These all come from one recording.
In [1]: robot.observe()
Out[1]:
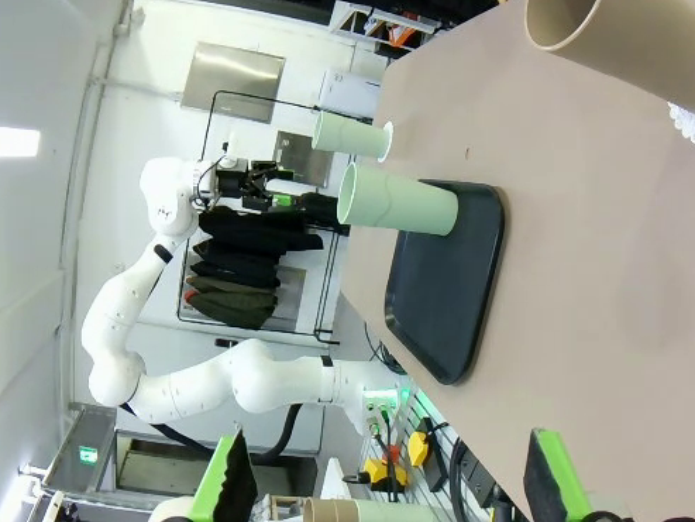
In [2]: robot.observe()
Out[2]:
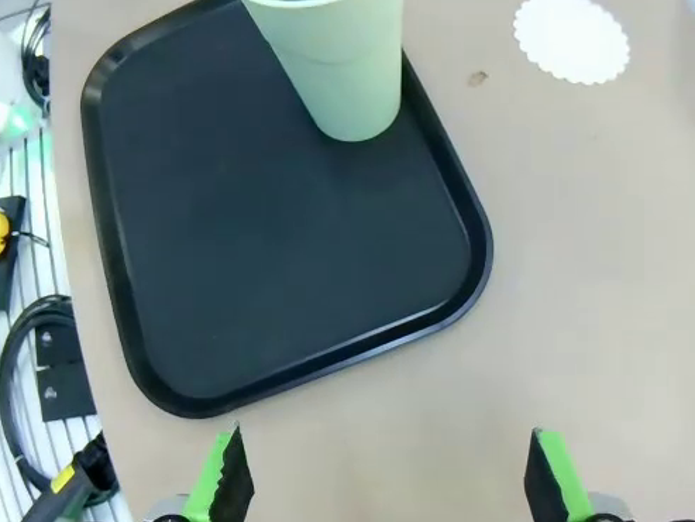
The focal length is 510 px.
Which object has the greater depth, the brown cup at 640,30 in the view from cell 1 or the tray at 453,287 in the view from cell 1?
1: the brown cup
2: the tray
2
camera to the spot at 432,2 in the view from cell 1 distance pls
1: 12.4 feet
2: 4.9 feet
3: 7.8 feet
3
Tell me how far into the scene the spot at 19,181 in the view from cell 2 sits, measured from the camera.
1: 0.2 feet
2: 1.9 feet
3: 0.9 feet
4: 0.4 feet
2
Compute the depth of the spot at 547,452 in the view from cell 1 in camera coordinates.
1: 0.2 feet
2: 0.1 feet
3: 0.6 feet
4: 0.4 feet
4
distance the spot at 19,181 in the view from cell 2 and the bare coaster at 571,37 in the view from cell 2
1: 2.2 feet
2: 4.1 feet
1
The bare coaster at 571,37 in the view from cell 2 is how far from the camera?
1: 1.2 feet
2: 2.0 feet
1
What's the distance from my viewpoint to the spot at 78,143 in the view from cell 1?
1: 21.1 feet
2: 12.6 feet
2
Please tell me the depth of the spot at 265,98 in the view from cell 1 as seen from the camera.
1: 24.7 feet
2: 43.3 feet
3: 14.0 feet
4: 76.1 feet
3
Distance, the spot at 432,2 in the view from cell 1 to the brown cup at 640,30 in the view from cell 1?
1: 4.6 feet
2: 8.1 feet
2
